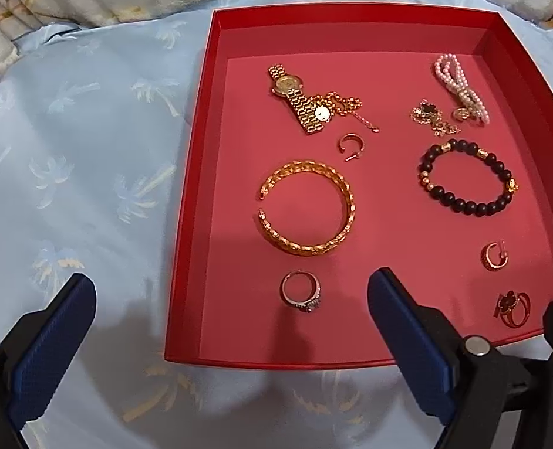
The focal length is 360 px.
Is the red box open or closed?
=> The red box is open.
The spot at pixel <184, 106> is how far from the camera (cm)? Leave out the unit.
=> 25.3
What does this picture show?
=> A gripper is held over a red tray of jewelry, including rings, bracelets and a gold watch, resting on a light blue patterned cloth.
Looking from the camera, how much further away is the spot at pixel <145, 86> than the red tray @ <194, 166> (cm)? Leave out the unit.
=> 8.3
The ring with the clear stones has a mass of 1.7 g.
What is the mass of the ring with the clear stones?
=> 1.7 g
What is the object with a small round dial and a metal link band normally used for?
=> Telling the time
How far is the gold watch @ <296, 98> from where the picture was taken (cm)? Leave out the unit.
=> 24.1
